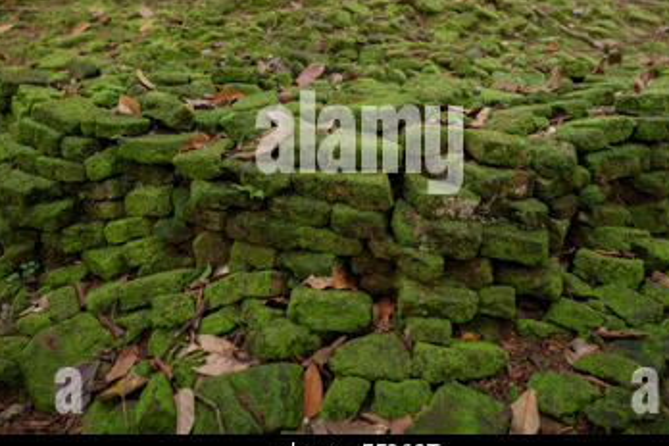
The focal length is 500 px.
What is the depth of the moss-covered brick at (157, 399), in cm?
183.4
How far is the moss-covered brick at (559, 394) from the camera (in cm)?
186.0
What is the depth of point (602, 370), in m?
1.954
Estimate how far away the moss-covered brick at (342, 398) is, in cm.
185.8
